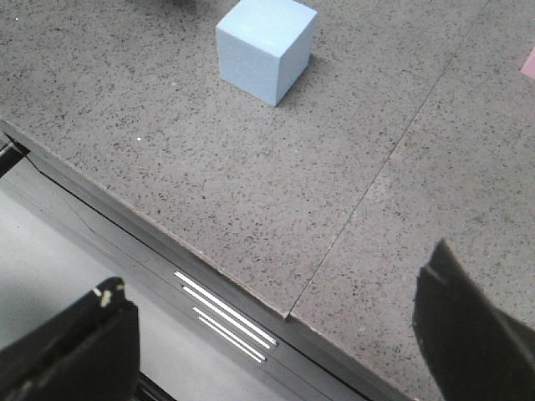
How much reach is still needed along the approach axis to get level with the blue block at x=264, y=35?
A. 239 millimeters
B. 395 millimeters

A

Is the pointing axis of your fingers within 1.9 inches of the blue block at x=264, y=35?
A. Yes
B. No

B

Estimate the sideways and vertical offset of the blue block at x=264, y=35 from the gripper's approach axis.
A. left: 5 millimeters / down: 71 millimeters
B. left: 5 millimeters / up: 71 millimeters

B

